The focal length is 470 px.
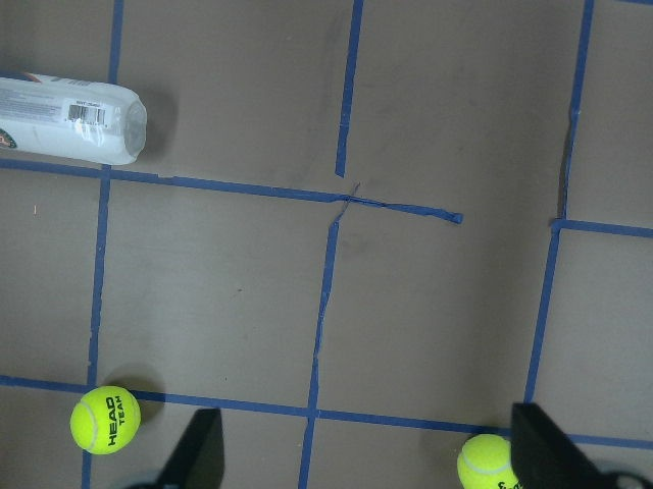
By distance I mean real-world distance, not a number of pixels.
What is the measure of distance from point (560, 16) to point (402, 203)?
0.821 ft

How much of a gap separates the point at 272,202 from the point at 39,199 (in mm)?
247

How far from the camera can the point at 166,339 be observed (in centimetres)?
51.5

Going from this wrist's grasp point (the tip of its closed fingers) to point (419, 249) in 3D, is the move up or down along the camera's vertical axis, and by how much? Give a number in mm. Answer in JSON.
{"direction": "up", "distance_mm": 55}

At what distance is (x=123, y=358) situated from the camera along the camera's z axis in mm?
517

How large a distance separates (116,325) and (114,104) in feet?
0.77

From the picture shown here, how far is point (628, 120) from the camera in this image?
1.627 ft

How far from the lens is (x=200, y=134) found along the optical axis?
49.4 centimetres

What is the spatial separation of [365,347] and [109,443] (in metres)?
0.28

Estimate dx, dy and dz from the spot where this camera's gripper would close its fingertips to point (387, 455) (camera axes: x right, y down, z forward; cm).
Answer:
(5.4, 17.8, 37.0)

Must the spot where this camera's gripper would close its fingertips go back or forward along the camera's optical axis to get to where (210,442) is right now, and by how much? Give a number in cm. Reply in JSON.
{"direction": "back", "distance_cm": 2.8}

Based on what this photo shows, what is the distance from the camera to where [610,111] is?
0.49 m

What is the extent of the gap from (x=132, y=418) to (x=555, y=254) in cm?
47.7

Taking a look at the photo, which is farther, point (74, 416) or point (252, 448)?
point (252, 448)

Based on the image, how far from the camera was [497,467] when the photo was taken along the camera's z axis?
46.8cm

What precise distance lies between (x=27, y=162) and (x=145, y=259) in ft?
0.52

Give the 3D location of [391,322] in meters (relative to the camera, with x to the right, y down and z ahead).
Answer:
(0.069, 0.083, 0.516)

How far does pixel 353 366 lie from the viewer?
0.52m

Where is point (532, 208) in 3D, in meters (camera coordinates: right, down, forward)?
(0.218, -0.041, 0.505)

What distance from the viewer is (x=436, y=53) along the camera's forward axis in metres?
0.49

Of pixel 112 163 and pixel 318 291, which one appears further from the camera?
pixel 318 291

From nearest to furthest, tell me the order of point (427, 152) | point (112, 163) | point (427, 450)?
point (112, 163)
point (427, 152)
point (427, 450)

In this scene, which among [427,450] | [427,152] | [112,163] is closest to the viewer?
[112,163]

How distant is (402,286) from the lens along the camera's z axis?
512 millimetres

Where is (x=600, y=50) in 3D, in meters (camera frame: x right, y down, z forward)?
(0.283, -0.204, 0.489)

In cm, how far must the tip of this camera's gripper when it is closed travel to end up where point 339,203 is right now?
35.7
